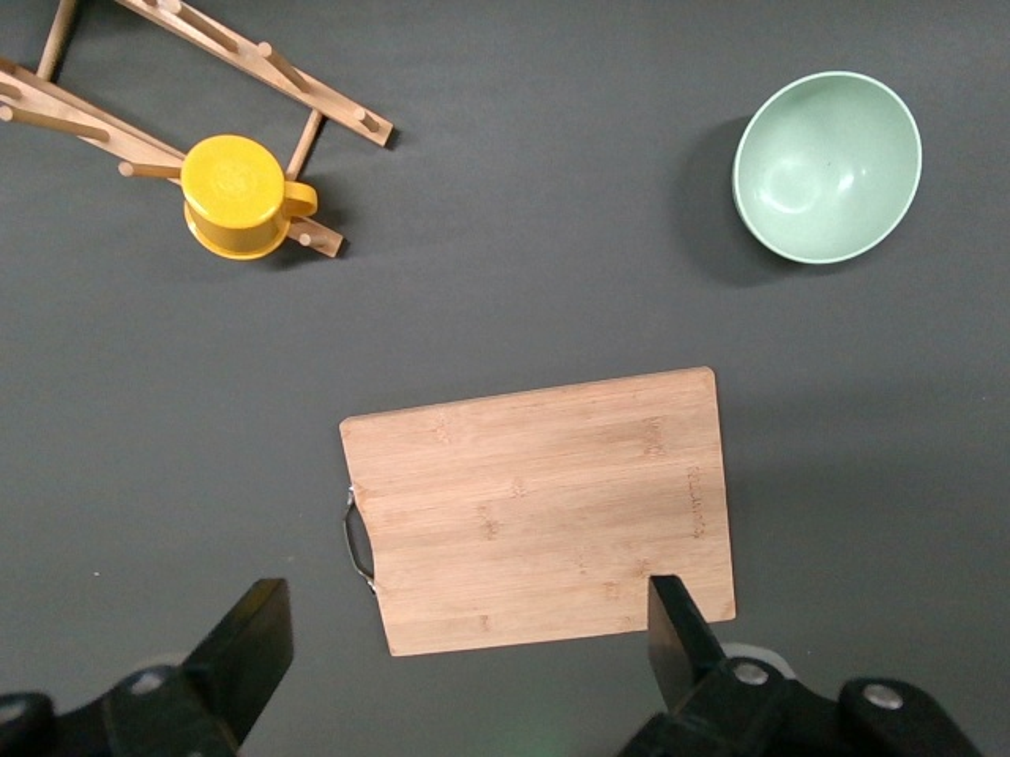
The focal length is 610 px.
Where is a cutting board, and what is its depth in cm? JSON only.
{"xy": [524, 513], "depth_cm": 55.0}
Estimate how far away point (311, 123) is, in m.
0.497
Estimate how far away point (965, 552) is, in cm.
55.1
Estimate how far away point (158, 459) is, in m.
0.572
